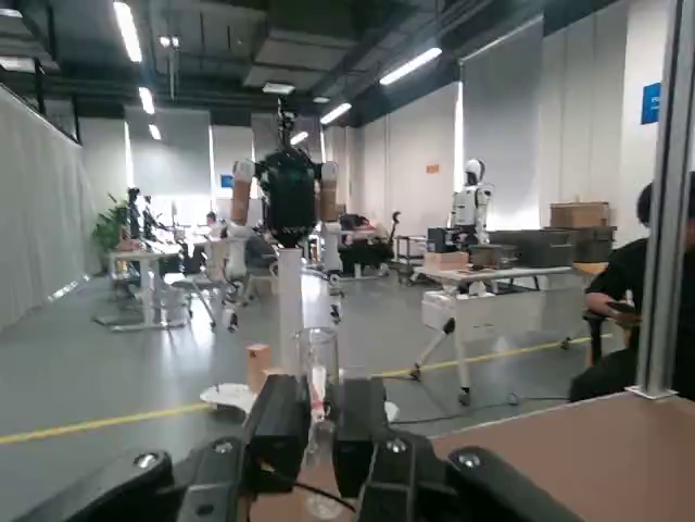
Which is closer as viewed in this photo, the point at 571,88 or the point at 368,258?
the point at 571,88

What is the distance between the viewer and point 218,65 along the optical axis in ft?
22.191

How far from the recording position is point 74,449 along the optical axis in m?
1.988

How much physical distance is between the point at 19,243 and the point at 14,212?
340 mm

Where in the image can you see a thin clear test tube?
(317, 374)

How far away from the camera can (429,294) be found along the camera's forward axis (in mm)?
4003

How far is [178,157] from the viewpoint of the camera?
6.520m

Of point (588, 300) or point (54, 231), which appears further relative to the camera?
point (54, 231)

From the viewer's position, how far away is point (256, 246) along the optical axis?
17.541 ft

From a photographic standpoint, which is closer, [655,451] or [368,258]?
[655,451]

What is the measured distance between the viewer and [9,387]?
8.996 feet

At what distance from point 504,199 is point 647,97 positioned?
2.316 metres

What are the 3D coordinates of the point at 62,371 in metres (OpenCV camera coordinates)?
(-2.089, 0.767, 3.014)

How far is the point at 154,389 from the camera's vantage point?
2.657 meters

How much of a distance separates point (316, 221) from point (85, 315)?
3.882 metres

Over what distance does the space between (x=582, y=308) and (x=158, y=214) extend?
5618mm

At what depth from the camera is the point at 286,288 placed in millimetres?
2111

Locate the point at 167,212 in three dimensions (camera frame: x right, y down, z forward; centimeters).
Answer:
(-289.0, -83.3, 660.6)
